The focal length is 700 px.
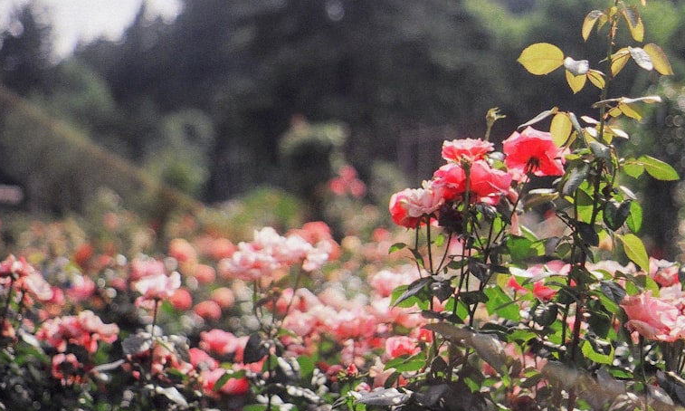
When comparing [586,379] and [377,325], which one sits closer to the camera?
[586,379]

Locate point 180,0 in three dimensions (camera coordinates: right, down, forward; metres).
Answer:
(-1.46, -1.85, 6.35)

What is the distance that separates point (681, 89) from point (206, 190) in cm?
1986

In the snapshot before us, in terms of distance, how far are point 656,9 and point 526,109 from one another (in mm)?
488

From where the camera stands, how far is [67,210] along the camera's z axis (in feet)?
22.8

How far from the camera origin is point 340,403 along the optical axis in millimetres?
1206

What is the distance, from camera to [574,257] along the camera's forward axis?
111 cm

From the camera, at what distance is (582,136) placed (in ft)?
3.47

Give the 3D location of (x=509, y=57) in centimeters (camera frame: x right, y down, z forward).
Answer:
(70, -62, 296)

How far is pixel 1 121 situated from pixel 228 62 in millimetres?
14155

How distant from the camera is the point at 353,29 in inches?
519

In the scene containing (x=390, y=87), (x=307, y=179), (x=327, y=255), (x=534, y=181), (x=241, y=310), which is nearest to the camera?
(x=534, y=181)

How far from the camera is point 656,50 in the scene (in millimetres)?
1054

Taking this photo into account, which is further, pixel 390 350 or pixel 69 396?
pixel 69 396

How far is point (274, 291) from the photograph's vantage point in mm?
1554

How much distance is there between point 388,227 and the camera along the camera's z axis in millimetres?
6073

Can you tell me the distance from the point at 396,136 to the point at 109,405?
8.03m

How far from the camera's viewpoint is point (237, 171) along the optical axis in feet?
68.9

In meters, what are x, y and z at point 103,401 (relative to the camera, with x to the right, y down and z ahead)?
(-0.65, 0.53, 1.88)

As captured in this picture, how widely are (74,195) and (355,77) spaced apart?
789cm

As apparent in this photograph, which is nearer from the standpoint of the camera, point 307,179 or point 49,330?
point 49,330

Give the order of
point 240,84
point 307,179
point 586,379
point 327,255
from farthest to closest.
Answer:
point 240,84, point 307,179, point 327,255, point 586,379

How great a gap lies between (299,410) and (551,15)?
1.48 metres
